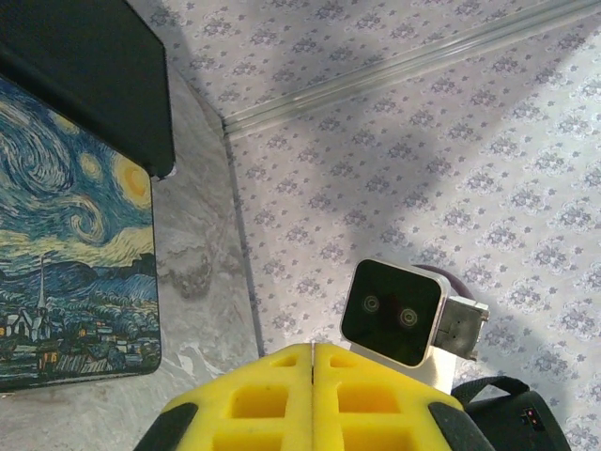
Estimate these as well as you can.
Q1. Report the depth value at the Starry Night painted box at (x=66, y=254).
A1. Around 22.7 centimetres.

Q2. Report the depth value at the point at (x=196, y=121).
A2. Around 69.6 centimetres.

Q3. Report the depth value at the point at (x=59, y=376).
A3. Around 20.1 centimetres.

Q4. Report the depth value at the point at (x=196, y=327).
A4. Around 50.2 centimetres.

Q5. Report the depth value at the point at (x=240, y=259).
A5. Around 71.2 centimetres.

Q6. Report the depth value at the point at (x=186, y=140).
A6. Around 62.8 centimetres.

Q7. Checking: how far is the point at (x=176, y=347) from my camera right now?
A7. It's about 44.6 centimetres away.

